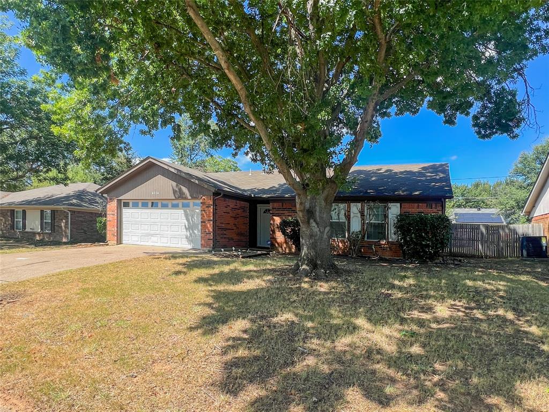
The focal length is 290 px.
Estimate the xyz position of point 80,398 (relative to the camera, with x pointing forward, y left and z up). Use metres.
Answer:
(2.75, 1.81, -1.80)

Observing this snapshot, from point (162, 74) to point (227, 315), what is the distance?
6.26m

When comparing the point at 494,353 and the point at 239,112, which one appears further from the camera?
the point at 239,112

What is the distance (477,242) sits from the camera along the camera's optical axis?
12.1 meters

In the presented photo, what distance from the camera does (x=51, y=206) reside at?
17.5 meters

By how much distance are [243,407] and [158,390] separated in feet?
2.89

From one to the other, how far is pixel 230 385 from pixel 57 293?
4647 mm

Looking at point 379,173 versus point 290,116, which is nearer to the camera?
point 290,116

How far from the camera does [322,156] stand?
6387mm

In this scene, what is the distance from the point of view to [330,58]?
286 inches

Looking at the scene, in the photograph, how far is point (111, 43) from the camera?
21.0 feet

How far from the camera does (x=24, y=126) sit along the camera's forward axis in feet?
55.1

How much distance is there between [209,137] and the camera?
1022 cm

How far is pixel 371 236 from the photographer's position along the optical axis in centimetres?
1158

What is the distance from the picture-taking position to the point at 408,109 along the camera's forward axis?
9.99 m

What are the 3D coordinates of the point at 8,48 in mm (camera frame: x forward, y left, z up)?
(15617, 14102, 8336)

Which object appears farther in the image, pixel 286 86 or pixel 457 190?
pixel 457 190

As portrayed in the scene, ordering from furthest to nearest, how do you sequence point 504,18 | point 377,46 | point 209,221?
point 209,221 → point 377,46 → point 504,18

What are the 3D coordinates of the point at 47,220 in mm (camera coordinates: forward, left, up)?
(18500, 14215, -892)

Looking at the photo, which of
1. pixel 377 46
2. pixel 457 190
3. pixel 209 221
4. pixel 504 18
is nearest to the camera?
pixel 504 18

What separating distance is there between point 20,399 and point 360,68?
7210 millimetres

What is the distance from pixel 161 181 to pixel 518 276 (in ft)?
43.5

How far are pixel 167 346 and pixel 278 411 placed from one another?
1.78 meters
